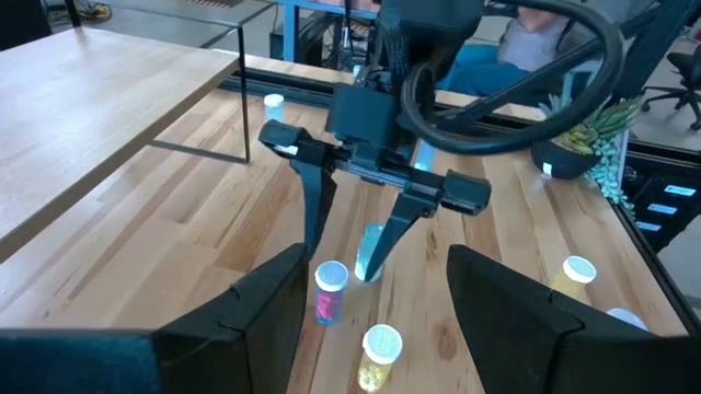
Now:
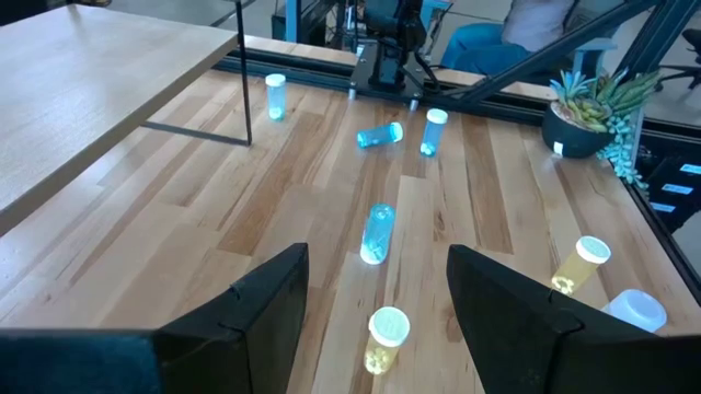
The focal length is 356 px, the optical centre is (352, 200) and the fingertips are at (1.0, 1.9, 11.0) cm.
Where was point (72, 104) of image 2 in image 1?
[78, 127]
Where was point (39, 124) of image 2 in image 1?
[47, 146]
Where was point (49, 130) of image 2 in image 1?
[56, 153]
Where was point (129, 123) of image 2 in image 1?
[134, 145]
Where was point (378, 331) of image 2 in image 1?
[371, 348]
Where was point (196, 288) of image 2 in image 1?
[194, 303]
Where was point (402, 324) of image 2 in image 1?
[395, 341]
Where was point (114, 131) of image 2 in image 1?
[119, 154]
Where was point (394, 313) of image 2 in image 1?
[387, 330]
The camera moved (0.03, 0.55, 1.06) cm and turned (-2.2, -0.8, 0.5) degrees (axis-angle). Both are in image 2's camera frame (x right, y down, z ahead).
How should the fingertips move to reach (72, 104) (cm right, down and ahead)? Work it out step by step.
Same point in image 1: (78, 127)
Lens distortion: small
Corrected for the turn = (78, 127) rotated by (2.2, 0.8, -0.5) degrees = (83, 116)
Disparity in y = 116 - 104 = 12 px
Pixels from centre = 116 - 200 = -84 px
Depth = (focal length * move down - pixels from centre * move ahead) / disparity = (356 * 0.55 - (-84) * 1.06) / 12 = (195.8 - (-89.04)) / 12 = 284.84 / 12 = 23.7 cm
Right of the camera ~ -18.9 cm
Down from the camera ~ -6.5 cm
Offset = (right, down, depth) - fingertips = (-18.9, -6.5, 23.7) - (1.0, 1.9, 11.0) = (-19.9, -8.4, 12.7) cm
Is that point where the fingertips would close? no
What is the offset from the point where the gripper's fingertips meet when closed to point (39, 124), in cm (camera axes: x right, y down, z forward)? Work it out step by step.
Same point in image 1: (47, 146)
Lens distortion: small
Corrected for the turn = (47, 146) rotated by (2.2, 0.8, -0.5) degrees = (53, 135)
Disparity in x = 53 - 39 = 14 px
Pixels from centre = 53 - 352 = -299 px
Depth = (focal length * move right - pixels from centre * move ahead) / disparity = (356 * 0.03 - (-299) * 1.06) / 14 = (10.68 - (-316.94)) / 14 = 327.62 / 14 = 23.4 cm
Right of the camera ~ -20.9 cm
Down from the camera ~ -5.1 cm
Offset = (right, down, depth) - fingertips = (-20.9, -5.1, 23.4) - (1.0, 1.9, 11.0) = (-21.9, -7.0, 12.4) cm
Is that point where the fingertips would close? no
